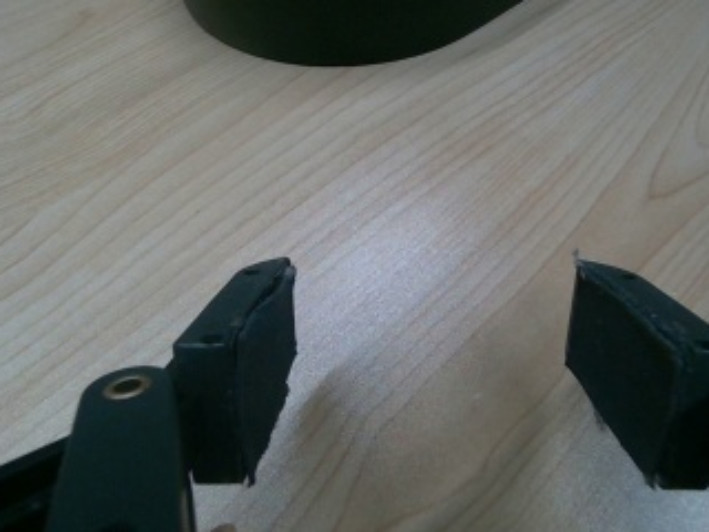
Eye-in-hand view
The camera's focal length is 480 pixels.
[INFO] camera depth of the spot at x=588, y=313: 8 centimetres
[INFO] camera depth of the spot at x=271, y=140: 16 centimetres
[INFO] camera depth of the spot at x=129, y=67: 19 centimetres
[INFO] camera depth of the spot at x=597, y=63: 18 centimetres
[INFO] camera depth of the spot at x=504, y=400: 11 centimetres
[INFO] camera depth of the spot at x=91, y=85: 18 centimetres
